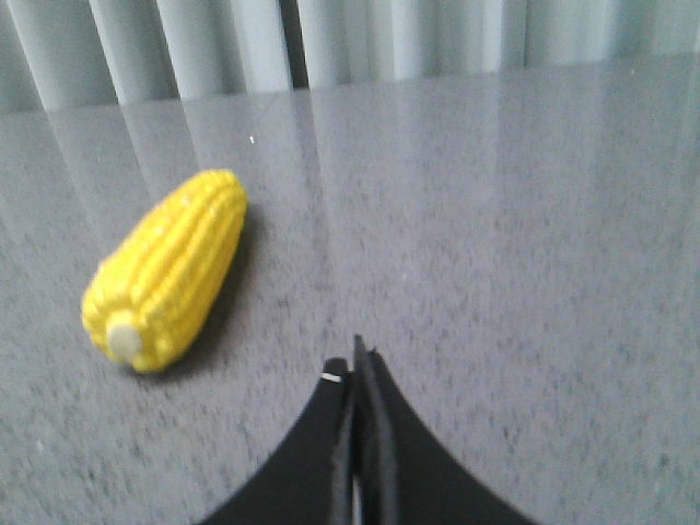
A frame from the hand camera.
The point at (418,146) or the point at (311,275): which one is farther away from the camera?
The point at (418,146).

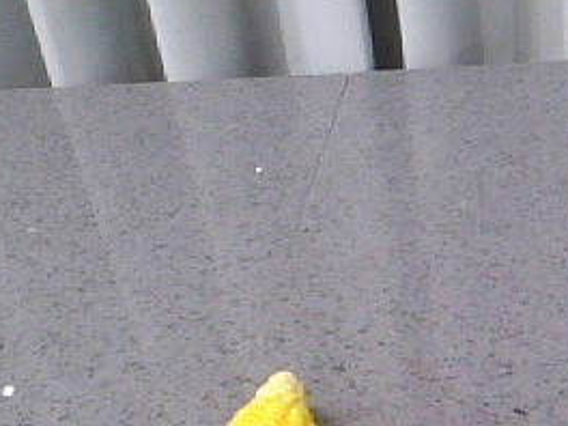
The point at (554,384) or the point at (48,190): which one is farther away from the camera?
The point at (48,190).

